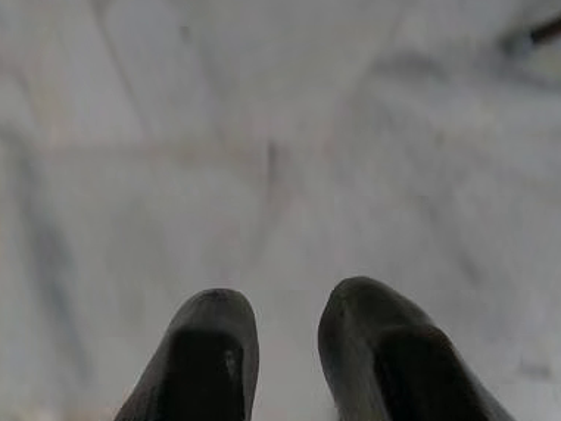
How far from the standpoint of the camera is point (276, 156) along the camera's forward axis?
0.743 m

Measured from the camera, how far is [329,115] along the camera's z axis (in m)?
0.752

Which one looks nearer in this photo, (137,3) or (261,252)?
(261,252)

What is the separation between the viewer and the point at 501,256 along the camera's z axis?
696mm

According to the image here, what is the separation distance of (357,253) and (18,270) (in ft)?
1.420

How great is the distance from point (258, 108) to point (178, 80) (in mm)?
117

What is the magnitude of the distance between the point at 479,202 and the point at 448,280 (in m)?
0.099

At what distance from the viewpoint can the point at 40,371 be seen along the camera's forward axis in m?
0.709

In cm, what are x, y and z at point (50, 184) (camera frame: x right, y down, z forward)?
(-30.3, -3.3, 77.7)

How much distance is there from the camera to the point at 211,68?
2.609 feet

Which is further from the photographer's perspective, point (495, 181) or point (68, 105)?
point (68, 105)

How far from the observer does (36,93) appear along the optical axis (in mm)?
816

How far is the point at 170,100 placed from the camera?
78.6 cm

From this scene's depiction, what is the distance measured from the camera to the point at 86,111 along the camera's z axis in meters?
0.801

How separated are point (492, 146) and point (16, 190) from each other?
60.6 centimetres

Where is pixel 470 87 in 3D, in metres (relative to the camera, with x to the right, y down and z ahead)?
(0.228, -0.146, 0.747)

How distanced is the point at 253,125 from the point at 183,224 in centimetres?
15.2

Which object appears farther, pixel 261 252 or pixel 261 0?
pixel 261 0

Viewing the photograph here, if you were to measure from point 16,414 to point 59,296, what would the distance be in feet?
0.508

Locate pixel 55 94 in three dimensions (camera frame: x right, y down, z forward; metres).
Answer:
(-0.307, -0.156, 0.813)

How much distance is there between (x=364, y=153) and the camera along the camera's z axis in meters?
0.735
